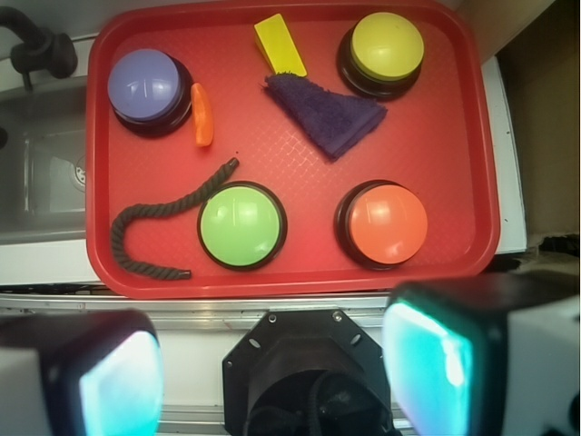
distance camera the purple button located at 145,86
The purple button located at 145,86 sits about 0.279 meters away.
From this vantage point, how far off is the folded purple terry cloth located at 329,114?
I'd estimate 0.286 meters.
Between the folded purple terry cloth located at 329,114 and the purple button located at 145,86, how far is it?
Approximately 0.178 meters.
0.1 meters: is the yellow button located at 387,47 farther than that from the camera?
yes
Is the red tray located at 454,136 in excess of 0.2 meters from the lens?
yes
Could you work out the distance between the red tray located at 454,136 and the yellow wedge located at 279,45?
I get 0.205 meters.
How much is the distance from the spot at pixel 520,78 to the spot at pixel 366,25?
I get 0.181 meters.
